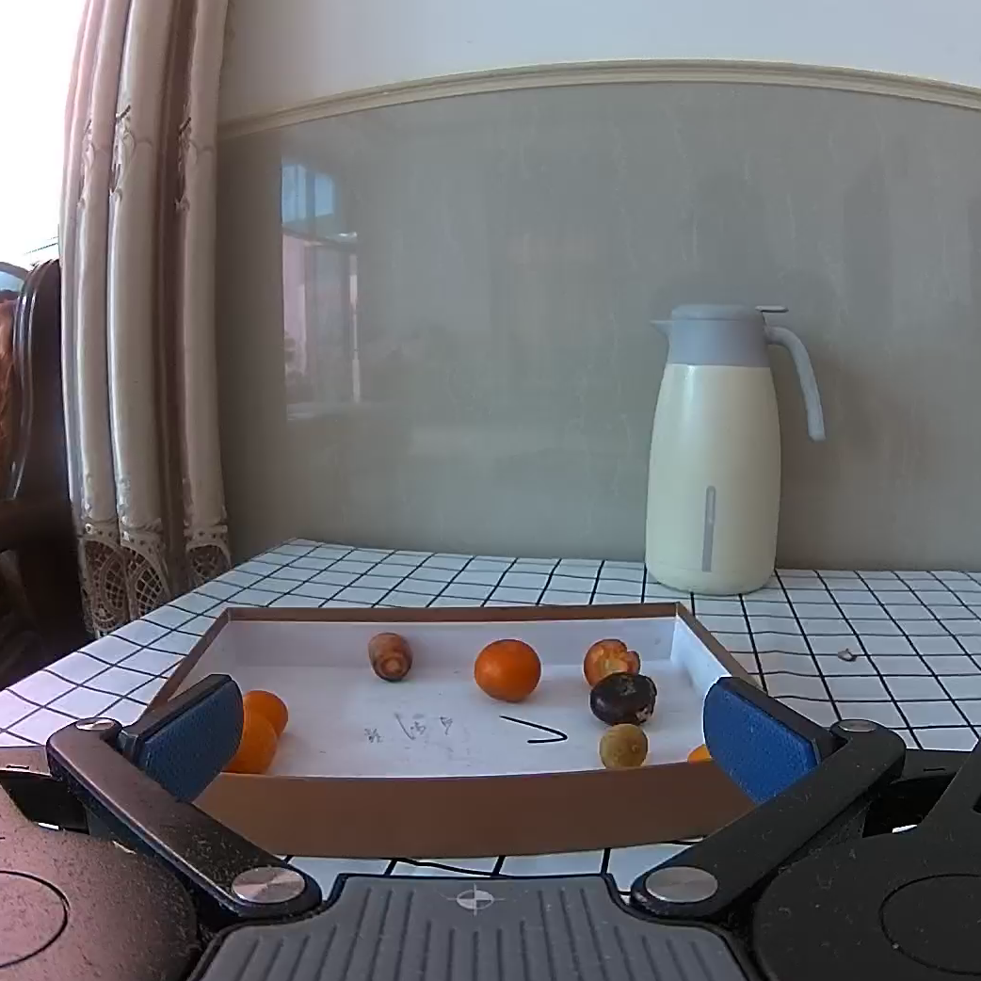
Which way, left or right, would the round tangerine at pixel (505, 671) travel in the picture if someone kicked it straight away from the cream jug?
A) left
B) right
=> A
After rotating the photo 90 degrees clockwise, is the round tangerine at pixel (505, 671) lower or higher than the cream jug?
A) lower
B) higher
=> B
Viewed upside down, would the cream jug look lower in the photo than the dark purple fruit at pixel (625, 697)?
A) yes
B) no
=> A
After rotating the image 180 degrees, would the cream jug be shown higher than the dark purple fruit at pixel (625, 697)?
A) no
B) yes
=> A
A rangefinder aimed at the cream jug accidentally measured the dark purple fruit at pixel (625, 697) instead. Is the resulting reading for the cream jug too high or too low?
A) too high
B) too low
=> B
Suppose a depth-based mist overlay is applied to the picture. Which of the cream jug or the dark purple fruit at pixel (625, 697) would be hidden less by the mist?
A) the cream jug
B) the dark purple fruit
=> B
